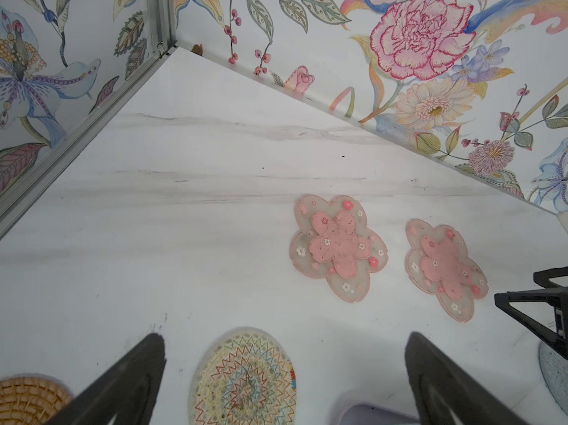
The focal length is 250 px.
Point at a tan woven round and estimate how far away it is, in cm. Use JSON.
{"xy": [11, 405], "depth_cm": 19.6}
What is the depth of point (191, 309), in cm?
26.8
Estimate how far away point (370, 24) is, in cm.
42.3
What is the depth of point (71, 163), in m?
0.30
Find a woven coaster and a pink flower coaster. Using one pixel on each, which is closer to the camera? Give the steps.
Woven coaster: at (243, 390), depth: about 24.7 cm
Pink flower coaster: at (337, 250), depth: about 35.6 cm
Comparison: 24.7 < 35.6
Closer to the camera: woven coaster
